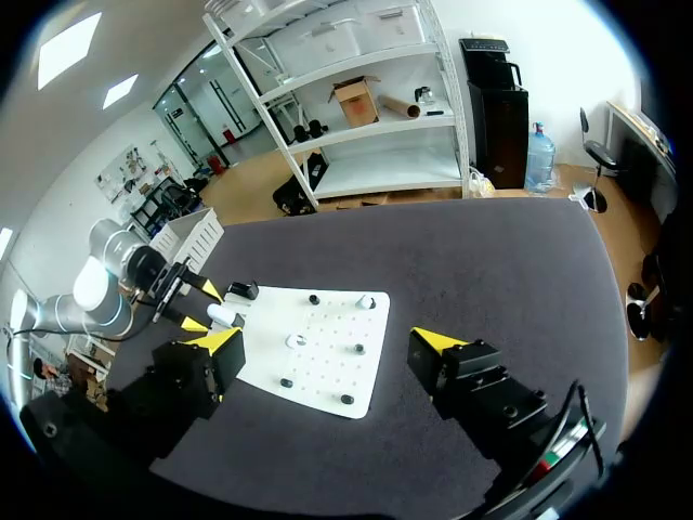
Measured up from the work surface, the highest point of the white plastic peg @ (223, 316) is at 5.8 cm.
